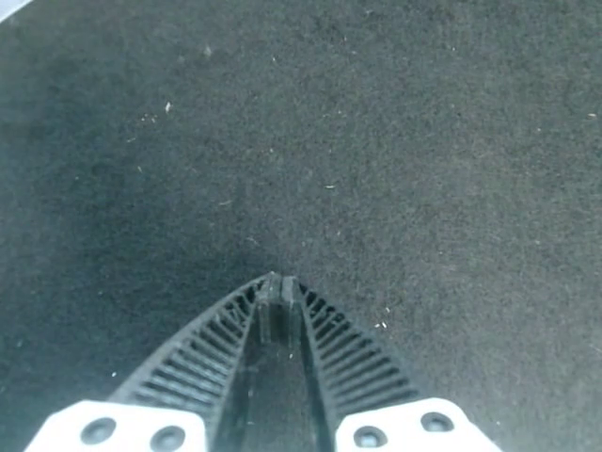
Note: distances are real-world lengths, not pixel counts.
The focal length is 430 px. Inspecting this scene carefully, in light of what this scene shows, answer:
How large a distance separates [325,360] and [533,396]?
0.296 feet

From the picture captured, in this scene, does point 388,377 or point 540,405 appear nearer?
point 388,377

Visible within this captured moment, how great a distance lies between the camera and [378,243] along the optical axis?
14.3 centimetres

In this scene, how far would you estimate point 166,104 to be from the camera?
0.160 m

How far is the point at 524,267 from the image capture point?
0.148 meters

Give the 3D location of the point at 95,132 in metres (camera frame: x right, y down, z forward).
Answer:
(-0.076, -0.033, 0.161)

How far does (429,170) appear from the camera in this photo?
148mm

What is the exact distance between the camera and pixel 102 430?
7.4 centimetres

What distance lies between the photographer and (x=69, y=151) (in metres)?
0.160

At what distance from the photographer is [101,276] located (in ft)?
0.480

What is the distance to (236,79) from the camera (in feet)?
0.528

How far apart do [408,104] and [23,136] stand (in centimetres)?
14.4

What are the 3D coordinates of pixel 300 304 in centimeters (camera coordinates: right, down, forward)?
(0.1, 2.3, 11.9)

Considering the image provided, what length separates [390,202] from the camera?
14.4 cm

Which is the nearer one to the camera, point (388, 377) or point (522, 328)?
point (388, 377)

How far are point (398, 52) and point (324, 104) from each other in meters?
0.034

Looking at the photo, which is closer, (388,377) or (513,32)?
(388,377)

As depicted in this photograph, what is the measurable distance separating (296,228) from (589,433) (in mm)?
119

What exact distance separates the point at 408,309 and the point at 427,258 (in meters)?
0.019

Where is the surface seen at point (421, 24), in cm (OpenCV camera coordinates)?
(4.7, -7.4, 16.1)

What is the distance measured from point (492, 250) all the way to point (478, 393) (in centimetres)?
4.8
